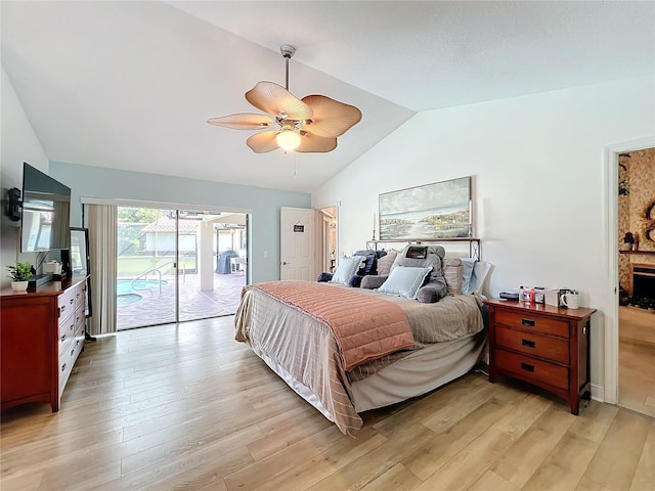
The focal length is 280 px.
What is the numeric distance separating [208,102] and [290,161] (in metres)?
1.79

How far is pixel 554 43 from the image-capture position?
73.9 inches

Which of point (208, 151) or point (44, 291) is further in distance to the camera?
point (208, 151)

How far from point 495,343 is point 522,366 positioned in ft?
0.86

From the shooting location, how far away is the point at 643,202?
5.40m

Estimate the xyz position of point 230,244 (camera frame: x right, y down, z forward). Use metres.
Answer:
(-2.57, -0.01, 7.50)

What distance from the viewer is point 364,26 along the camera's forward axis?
6.28 ft

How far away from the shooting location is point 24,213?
2322mm

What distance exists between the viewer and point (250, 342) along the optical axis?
3389mm

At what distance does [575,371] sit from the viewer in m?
2.18

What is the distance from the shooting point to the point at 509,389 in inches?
101

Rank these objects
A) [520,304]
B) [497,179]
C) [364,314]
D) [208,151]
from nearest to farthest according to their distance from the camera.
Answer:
[364,314], [520,304], [497,179], [208,151]

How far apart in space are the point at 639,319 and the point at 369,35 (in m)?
5.92

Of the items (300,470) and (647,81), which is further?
(647,81)

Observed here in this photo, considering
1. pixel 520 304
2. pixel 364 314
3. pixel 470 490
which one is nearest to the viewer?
pixel 470 490

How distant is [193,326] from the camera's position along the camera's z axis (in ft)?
14.9

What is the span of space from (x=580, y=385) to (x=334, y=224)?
606 centimetres

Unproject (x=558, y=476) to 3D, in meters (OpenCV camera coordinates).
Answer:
(1.31, 1.31, 1.60)

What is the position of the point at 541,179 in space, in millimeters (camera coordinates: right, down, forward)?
(2099, -646, 2768)

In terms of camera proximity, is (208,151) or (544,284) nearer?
(544,284)

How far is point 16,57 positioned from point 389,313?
3.70 m

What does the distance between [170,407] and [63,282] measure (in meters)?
1.69

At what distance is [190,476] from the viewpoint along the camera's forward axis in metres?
1.61
